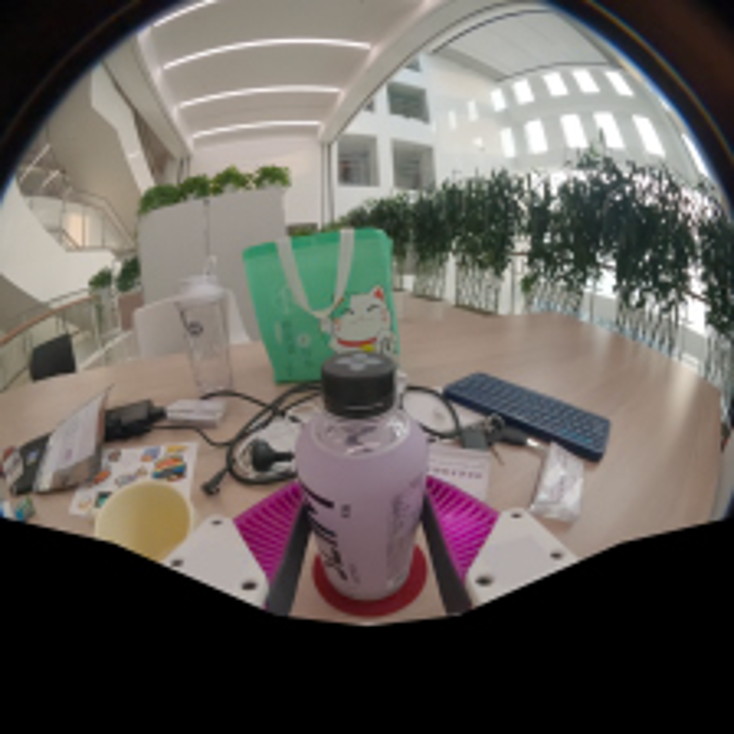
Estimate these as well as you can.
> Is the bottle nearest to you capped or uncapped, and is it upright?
Capped and upright
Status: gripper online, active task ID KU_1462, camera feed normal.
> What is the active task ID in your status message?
The active task ID is KU_1462.
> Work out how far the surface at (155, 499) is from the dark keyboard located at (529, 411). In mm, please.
449
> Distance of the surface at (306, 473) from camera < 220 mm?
Yes
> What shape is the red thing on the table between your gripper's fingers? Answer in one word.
Round
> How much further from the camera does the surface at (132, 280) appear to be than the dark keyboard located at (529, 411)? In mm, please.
1802
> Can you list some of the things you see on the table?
Bottles, bag, keyboard, cables, cup, stickers
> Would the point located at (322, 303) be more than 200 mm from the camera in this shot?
Yes
